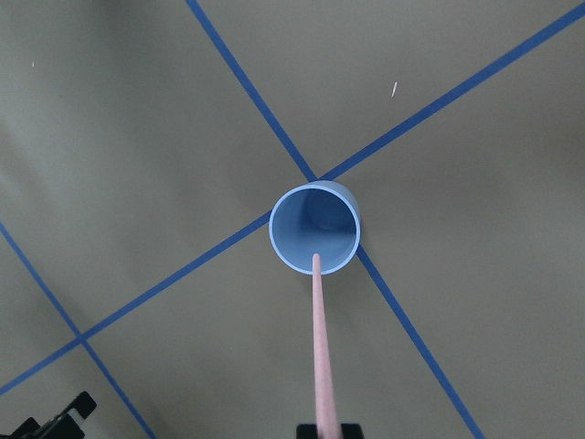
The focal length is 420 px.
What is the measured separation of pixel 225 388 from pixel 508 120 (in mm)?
455

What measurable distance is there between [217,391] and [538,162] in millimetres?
462

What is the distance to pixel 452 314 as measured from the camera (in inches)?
17.91

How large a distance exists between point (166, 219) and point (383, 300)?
0.892 feet

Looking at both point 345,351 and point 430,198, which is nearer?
point 430,198

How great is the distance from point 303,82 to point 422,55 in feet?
0.390

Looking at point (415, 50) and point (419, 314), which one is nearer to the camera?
point (415, 50)

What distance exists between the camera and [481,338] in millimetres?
454

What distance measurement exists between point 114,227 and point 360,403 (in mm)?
372

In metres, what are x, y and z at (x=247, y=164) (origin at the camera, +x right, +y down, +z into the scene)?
(-0.052, -0.060, 0.470)

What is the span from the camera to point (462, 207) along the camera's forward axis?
0.426 metres

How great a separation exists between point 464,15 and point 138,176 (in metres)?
0.387

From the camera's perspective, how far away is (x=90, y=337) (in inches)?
23.01

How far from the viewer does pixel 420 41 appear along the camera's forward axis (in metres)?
0.399

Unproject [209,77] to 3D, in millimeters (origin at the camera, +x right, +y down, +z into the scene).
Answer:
(-91, -152, 457)

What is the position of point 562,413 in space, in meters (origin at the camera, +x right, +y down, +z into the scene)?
(0.289, 0.211, 0.452)

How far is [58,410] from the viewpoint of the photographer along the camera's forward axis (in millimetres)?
635

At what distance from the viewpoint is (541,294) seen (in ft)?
1.404

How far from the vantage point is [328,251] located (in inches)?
16.34

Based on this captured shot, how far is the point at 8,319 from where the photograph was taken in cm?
61.3

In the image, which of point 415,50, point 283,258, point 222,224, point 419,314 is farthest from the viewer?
point 222,224

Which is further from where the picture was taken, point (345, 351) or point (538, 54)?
point (345, 351)

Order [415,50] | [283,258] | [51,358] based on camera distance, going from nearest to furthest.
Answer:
1. [283,258]
2. [415,50]
3. [51,358]
